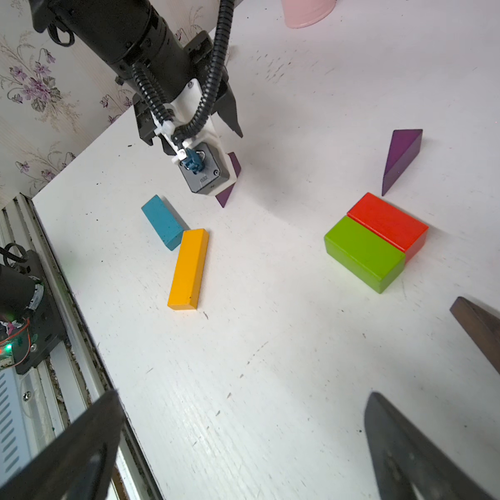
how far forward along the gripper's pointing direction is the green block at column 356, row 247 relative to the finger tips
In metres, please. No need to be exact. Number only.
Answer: 0.16
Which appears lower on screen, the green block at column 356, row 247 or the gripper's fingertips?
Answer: the gripper's fingertips
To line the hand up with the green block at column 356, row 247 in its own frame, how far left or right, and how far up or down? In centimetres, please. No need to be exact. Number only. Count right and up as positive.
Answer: (10, -2)
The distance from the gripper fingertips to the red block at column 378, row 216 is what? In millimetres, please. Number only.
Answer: 214
